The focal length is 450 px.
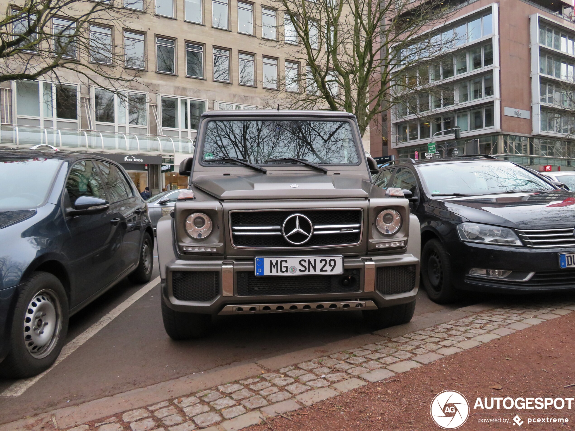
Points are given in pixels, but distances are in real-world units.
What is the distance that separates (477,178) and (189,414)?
4.71 meters

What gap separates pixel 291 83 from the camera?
682 inches

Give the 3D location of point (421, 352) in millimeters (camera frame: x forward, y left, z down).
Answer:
(3334, -1004, 1023)

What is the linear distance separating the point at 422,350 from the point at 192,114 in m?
28.5

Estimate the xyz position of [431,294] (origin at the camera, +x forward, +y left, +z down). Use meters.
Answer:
(5.09, -1.65, 0.91)

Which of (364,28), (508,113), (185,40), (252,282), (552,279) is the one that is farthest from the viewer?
(508,113)

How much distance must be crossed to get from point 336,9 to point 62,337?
16388mm

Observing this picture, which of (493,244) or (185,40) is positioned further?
(185,40)

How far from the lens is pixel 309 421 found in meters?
2.40

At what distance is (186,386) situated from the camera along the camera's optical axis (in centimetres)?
292

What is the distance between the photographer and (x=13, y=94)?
23984 mm

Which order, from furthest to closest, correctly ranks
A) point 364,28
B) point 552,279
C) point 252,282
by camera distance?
point 364,28, point 552,279, point 252,282

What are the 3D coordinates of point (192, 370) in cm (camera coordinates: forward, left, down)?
(325, 69, 113)

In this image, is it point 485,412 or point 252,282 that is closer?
point 485,412

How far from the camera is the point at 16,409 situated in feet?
9.04

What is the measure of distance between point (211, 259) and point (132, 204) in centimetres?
303

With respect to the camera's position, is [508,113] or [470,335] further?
[508,113]

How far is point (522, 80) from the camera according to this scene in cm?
4422

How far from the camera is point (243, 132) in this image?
4527 millimetres

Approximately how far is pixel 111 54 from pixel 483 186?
38.1 ft

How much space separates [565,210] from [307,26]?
14.4m

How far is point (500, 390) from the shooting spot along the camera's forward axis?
2.71 meters

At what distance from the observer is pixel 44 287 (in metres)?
3.25
